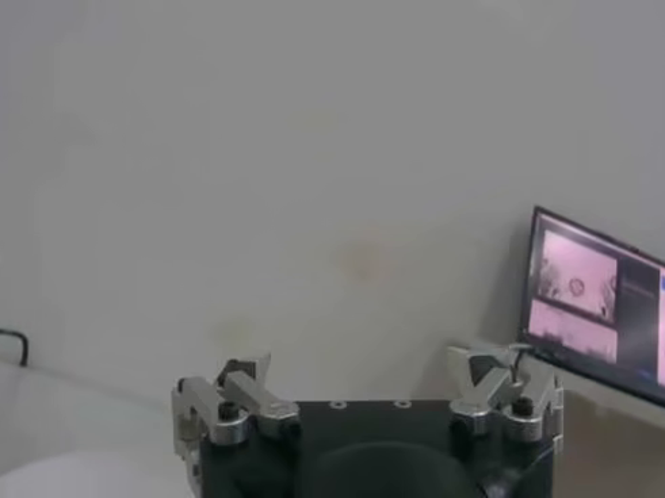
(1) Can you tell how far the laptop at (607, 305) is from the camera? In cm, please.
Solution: 74.4 cm.
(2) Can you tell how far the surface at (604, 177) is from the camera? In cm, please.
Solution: 80.6 cm.
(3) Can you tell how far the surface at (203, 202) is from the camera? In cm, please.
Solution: 68.4 cm.
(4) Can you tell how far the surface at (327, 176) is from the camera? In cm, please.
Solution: 71.7 cm.
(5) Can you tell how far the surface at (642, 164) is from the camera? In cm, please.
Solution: 82.0 cm.
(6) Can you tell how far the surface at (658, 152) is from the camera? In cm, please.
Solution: 82.6 cm.
